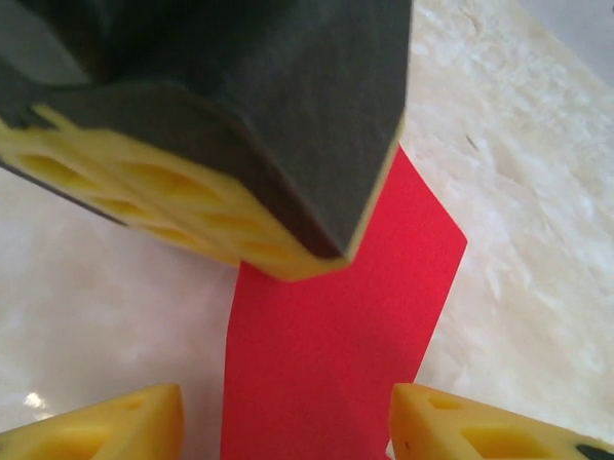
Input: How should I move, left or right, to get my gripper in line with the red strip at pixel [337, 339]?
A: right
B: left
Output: A: right
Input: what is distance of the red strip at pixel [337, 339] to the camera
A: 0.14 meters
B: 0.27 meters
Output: A: 0.14 meters
